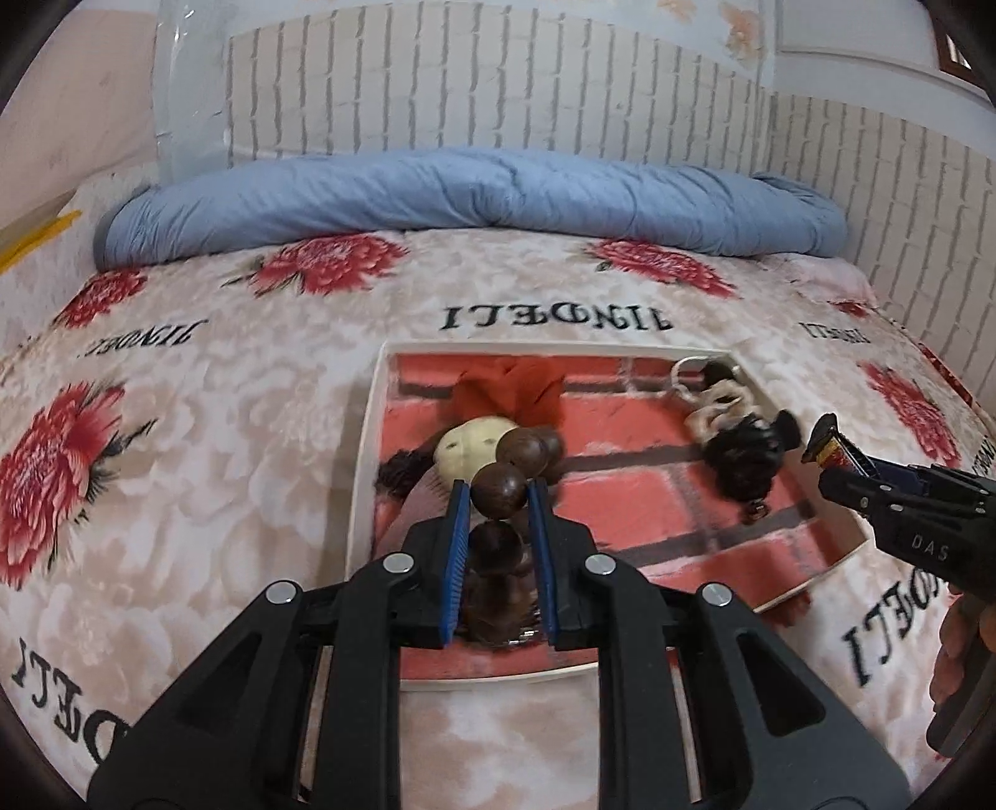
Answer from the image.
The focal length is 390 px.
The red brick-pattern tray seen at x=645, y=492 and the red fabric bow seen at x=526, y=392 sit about 10.4 cm from each other.
